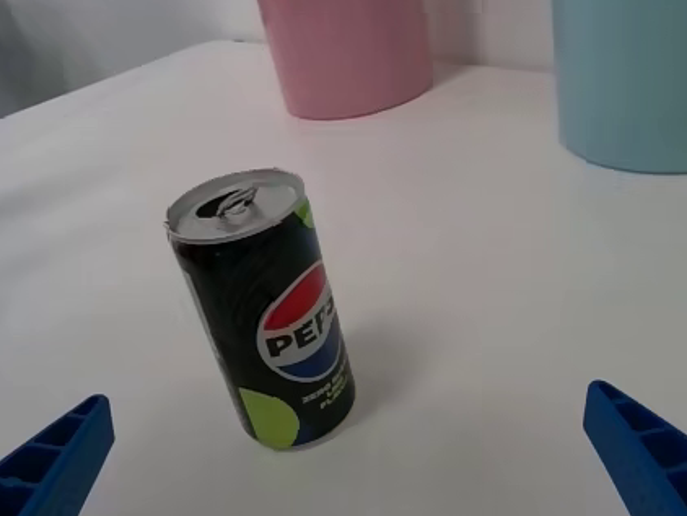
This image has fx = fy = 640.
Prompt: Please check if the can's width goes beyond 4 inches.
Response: No.

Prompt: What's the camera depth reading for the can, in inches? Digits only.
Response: 8.8

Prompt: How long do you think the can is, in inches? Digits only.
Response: 4.4

